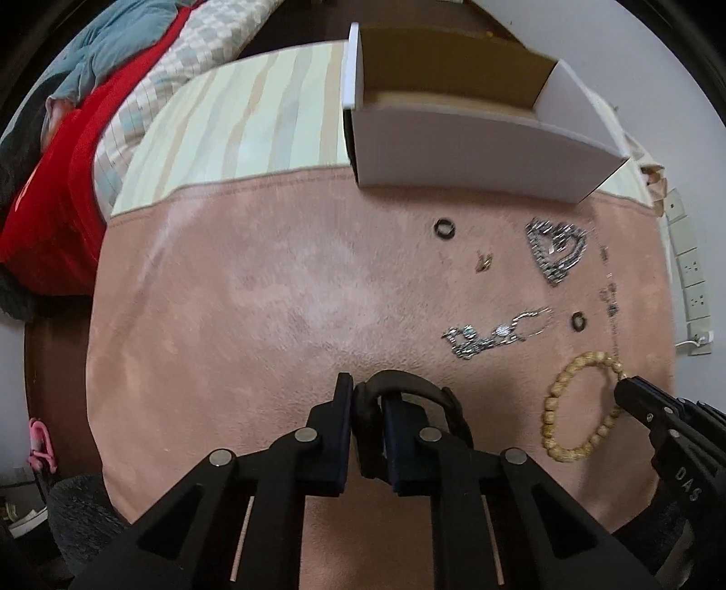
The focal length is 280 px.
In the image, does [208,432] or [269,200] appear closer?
[208,432]

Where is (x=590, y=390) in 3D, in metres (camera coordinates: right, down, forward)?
(0.151, 0.056, 0.136)

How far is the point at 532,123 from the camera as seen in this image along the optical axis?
0.101 metres

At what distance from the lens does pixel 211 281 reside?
0.156m

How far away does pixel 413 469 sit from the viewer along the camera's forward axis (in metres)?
0.068

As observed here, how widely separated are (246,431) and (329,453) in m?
0.091

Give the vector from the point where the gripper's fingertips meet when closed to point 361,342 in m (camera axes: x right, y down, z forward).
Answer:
(-0.002, -0.016, 0.017)

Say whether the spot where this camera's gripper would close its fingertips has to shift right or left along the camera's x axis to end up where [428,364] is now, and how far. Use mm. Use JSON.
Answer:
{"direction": "right", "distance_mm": 34}

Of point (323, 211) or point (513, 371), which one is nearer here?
point (513, 371)

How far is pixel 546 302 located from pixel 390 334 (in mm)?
102

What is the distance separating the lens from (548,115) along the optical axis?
0.158 meters

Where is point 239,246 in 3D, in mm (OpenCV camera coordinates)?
(-80, -39, 160)

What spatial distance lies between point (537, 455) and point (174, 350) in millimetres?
240

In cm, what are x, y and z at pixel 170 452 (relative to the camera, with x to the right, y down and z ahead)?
(-13.2, 9.8, 13.5)

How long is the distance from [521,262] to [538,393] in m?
0.081

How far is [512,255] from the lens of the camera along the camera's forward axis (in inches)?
6.06

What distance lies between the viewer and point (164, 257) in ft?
0.528

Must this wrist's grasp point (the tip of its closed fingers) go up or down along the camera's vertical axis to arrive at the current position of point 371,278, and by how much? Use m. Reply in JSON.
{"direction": "up", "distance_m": 0.051}

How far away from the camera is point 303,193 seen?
0.166 metres

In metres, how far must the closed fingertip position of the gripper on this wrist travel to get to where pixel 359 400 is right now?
0.020

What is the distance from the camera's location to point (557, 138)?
103mm

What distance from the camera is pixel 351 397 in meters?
0.105

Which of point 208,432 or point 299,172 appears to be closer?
point 208,432

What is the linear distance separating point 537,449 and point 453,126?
0.625ft

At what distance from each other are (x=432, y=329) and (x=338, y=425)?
0.081m
